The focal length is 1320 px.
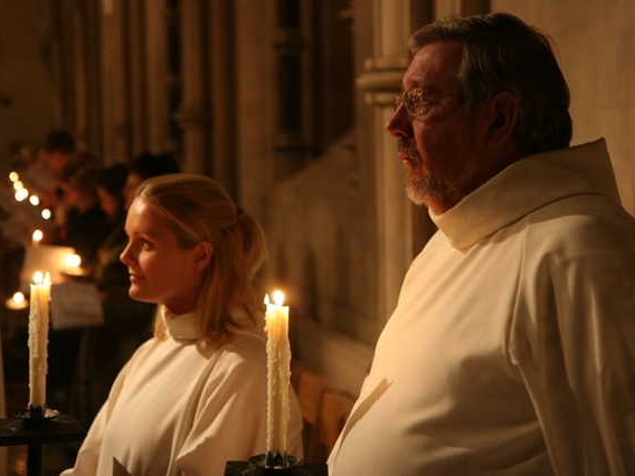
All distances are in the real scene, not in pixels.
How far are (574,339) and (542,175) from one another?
39 cm

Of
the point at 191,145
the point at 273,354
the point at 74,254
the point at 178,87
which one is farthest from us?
the point at 178,87

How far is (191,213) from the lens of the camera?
3.48m

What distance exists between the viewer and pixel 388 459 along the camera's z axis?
257 cm

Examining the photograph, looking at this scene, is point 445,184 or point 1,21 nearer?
point 445,184

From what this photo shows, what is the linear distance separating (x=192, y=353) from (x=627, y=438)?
5.11 ft

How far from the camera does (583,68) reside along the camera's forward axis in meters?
3.88

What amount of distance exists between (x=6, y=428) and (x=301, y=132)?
19.6 feet

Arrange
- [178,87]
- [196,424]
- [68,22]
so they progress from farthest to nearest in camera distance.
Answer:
[68,22] → [178,87] → [196,424]

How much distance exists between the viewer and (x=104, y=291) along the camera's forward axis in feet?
22.0

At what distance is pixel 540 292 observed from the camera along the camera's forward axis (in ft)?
7.65

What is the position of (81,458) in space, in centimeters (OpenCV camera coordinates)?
(-67, 62, 370)

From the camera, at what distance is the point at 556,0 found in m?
4.05

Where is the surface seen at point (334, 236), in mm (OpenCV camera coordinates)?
(97, -9, 7356)

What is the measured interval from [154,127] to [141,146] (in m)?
0.96

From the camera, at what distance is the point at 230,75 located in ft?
31.8

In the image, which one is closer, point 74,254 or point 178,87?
point 74,254

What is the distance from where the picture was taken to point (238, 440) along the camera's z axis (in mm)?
3247

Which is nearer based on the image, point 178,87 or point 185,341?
point 185,341

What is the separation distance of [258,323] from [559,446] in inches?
52.9

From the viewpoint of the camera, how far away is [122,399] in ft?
12.0

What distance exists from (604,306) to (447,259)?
0.54 metres

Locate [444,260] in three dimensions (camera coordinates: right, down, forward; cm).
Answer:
(26, 5, 273)
